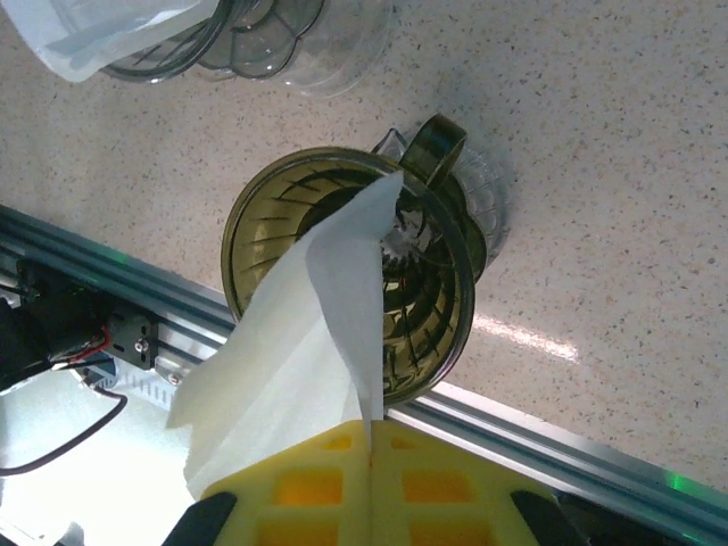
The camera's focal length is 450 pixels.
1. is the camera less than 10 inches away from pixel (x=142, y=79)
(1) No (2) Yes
2
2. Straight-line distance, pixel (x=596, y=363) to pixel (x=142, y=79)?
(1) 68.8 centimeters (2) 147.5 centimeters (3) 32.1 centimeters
3
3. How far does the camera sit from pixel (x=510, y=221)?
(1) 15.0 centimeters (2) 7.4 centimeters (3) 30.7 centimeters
3
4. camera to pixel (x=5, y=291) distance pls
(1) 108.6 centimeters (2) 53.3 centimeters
2
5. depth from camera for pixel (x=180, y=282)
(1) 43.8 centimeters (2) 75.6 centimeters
1
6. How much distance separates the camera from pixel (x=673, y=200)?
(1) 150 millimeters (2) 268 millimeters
2
